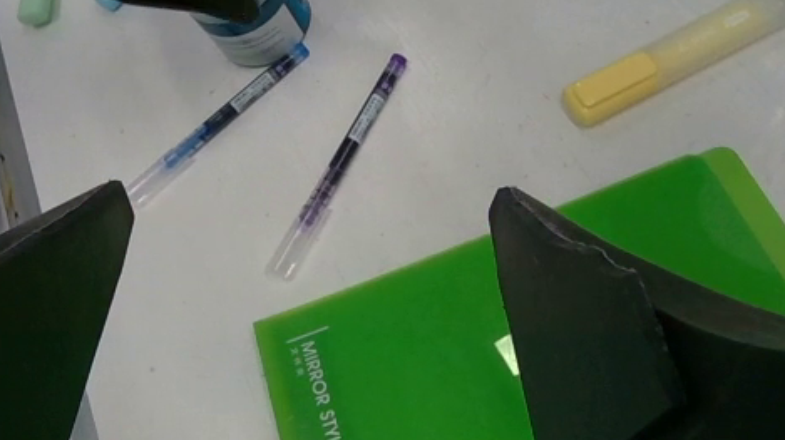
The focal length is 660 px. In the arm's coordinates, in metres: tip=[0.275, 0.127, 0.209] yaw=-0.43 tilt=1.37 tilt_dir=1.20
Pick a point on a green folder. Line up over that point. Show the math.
Green folder: at (504, 388)
Spot straight below the gripper: (432, 342)
Gap right in the image ≈ 0.032 m
Gap up in the image ≈ -0.022 m
Image right, in the arm's axes = (cos(yaw), sin(yaw)) = (cos(-0.43), sin(-0.43)) = (0.909, -0.417)
Image up, in the arm's axes = (-sin(yaw), cos(yaw)) = (0.417, 0.909)
Move = gap right × image right + gap up × image up = 0.032 × (0.909, -0.417) + (-0.022) × (0.417, 0.909) = (0.020, -0.033) m
Goal = tip + move = (0.275, 0.127) + (0.020, -0.033) = (0.295, 0.094) m
Distance to move = √(0.020² + (-0.033)²) = 0.039 m
Already lined up (within 0.02 m)? 0.039 ≥ 0.02, so no
